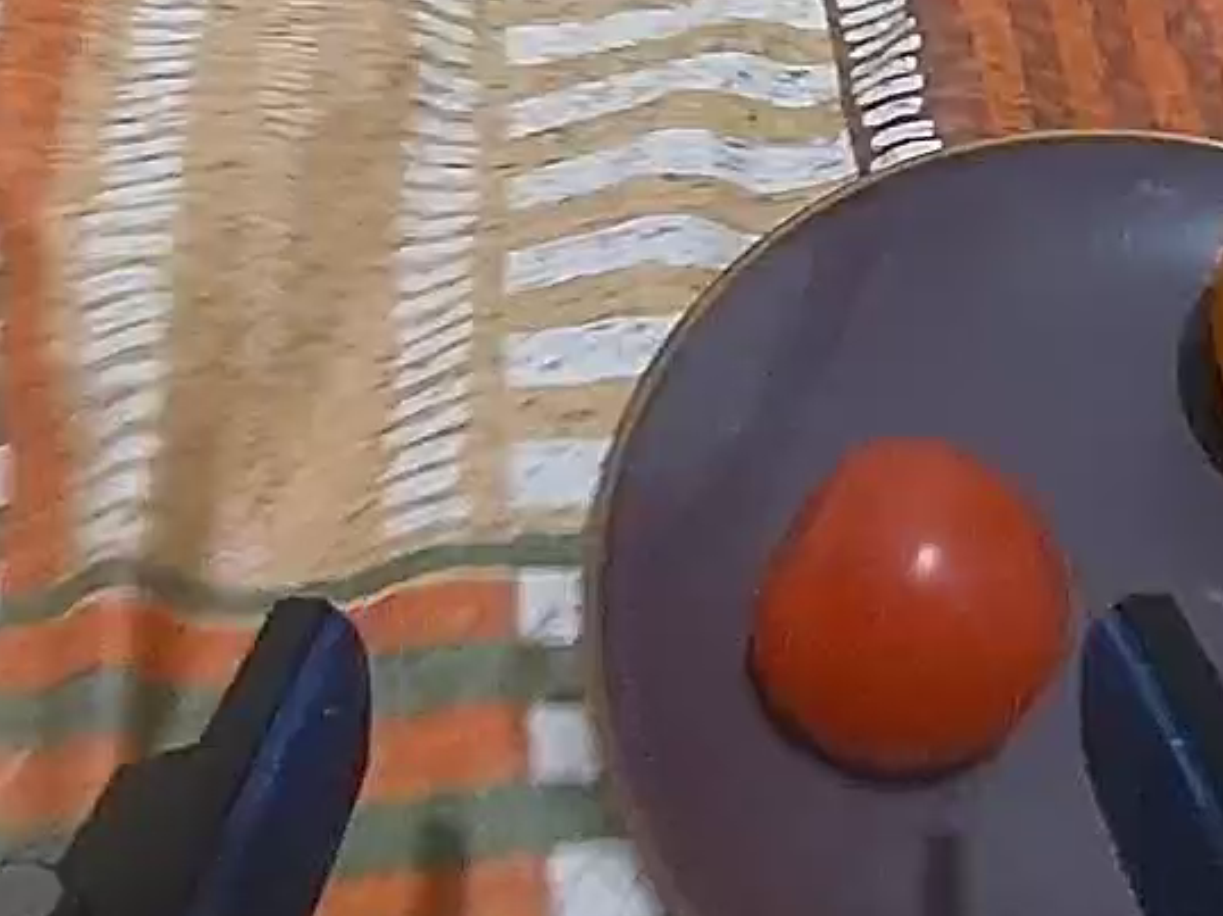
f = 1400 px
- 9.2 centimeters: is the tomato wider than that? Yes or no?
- no
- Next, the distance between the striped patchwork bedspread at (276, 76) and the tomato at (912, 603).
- 17.1 centimeters
